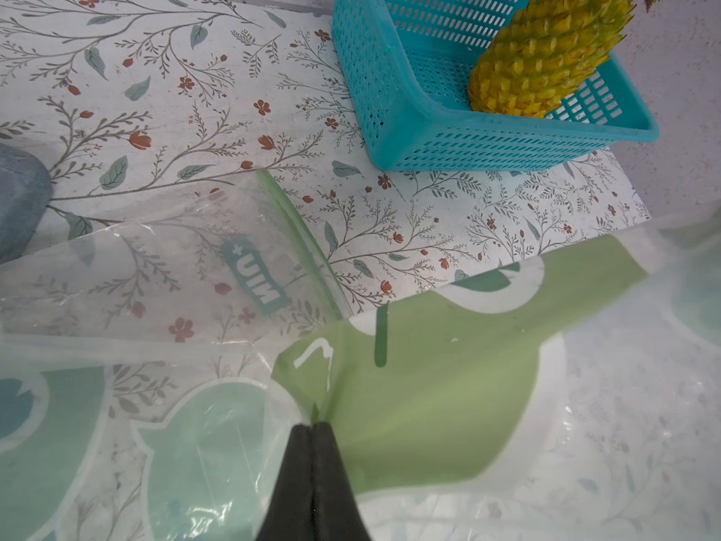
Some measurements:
Operator: Camera distance of the teal basket seen at <398, 107> (metres)?
Robot: Maybe 0.245 m.
Operator: Camera distance of the point at <246, 269> (metres)?
Robot: Maybe 0.223 m.
Operator: Camera distance of the point at <198, 213> (metres)?
Robot: Maybe 0.220 m.
Operator: Camera distance of the point at <634, 71> (metres)?
Robot: Maybe 0.601 m.
